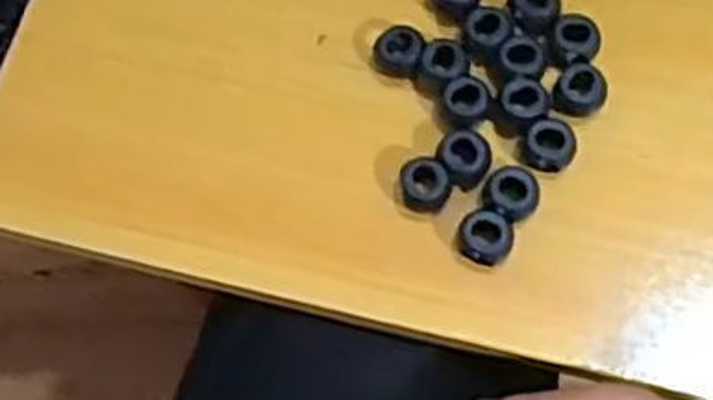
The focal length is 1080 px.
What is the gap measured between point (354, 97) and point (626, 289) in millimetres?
109

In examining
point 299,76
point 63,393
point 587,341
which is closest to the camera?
point 587,341

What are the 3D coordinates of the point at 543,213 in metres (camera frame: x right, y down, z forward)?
(0.059, 0.004, 0.340)

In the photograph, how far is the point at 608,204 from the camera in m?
0.34

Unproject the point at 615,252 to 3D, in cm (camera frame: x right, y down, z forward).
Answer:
(8.2, 1.7, 33.7)

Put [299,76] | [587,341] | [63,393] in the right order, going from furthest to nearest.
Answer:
[63,393] → [299,76] → [587,341]

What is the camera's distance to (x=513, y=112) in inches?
13.72

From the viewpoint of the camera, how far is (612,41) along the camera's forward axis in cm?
35.9

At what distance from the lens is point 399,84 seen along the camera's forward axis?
1.191ft

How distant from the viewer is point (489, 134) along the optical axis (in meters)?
0.36

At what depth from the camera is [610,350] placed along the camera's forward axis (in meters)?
0.33

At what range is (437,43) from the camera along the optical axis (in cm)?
35.8

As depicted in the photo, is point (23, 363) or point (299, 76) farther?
point (23, 363)

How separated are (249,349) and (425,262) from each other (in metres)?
0.07

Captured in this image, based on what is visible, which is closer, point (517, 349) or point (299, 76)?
point (517, 349)

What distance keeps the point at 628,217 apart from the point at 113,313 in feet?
1.88

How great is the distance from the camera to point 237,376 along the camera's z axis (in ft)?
1.20

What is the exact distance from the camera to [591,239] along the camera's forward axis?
0.34m

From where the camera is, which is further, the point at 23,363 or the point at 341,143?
the point at 23,363

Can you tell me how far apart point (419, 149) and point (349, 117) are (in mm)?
26

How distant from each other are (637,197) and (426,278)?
72 mm

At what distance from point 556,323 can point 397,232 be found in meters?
0.06

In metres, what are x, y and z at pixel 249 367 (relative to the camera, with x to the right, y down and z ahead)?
(-0.035, 0.055, 0.364)
